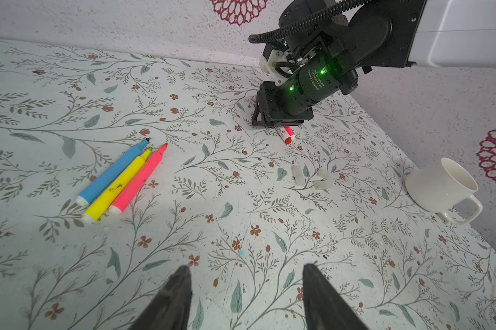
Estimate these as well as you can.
- Scanning the gripper right-to-left across the camera view, does it line up with the yellow plastic pen @ [107, 197] after or before crossing where it is now?
- After.
- In an unaltered print of this photo, which half, right or left, should you tell a friend to check for the yellow plastic pen @ [107, 197]?
- Left.
